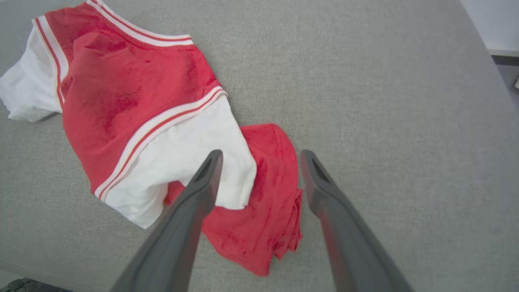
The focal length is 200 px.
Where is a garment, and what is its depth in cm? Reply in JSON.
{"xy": [134, 101], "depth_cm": 20.5}
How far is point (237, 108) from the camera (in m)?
0.22
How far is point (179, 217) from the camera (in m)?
0.07
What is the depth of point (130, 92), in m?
0.21
